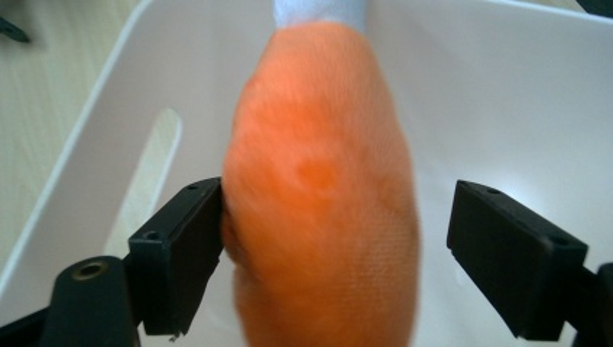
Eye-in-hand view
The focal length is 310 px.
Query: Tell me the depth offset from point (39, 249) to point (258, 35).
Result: 2.0 inches
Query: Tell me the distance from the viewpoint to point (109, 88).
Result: 4.7 inches
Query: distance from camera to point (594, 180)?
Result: 7.6 inches
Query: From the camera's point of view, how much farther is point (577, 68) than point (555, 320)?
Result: 3.1 inches
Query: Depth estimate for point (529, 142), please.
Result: 7.7 inches
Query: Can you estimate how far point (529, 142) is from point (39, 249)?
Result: 10.0 inches
